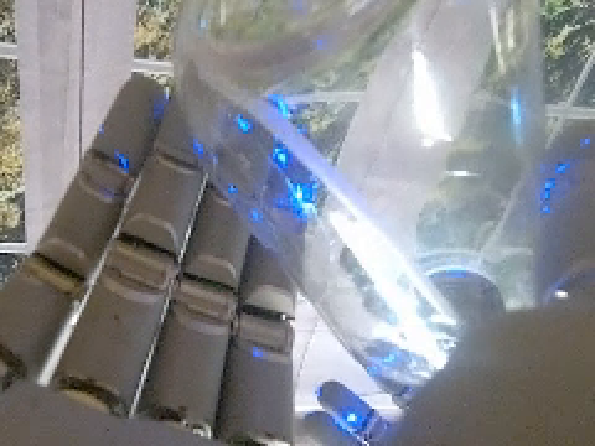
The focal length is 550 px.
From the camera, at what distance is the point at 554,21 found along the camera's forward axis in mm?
656

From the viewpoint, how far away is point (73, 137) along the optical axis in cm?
52.6

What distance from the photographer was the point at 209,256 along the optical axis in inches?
5.02

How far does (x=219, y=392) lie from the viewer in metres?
0.112

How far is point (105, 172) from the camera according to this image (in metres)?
0.122

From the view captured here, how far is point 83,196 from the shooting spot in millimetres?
119

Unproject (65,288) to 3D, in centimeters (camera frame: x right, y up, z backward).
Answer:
(-4.7, -1.2, -10.5)

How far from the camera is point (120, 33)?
0.493m

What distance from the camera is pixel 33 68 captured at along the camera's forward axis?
480 millimetres

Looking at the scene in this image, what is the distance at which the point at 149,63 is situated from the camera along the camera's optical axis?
0.516m
